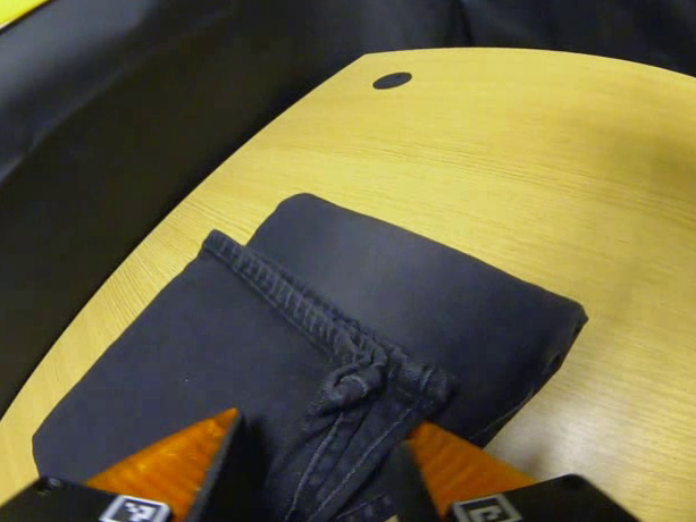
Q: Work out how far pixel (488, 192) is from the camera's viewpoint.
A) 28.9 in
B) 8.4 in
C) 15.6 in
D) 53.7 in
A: B)
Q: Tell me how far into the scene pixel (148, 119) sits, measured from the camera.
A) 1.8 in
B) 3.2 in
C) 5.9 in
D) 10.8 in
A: D)
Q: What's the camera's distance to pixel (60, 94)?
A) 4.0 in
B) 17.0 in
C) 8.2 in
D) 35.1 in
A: C)
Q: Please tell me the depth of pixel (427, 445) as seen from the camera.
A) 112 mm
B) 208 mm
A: A)
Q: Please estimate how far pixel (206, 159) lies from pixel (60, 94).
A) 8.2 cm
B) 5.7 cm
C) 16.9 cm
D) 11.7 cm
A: C)
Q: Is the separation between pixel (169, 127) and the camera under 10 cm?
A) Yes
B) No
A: B)
